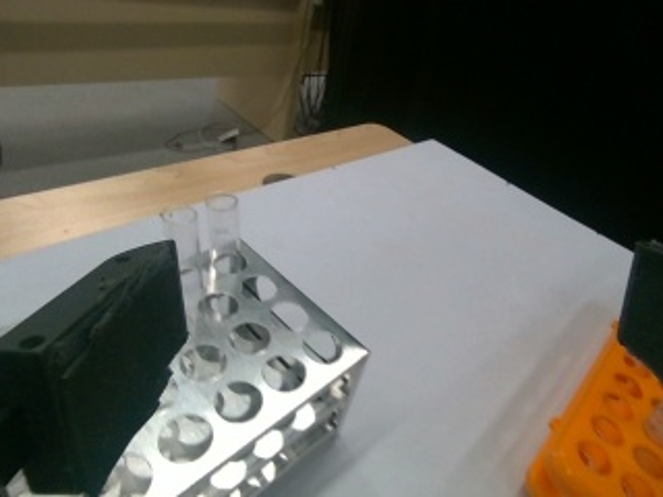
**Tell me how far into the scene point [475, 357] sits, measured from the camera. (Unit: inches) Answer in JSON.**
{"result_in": 12.7}

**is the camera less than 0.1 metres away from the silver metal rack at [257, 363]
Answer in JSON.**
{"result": false}

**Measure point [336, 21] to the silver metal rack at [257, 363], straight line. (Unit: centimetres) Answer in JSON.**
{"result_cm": 142.6}

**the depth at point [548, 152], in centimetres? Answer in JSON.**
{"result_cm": 112.3}

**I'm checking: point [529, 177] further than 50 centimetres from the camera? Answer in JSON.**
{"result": true}

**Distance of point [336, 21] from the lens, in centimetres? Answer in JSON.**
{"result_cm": 140.1}

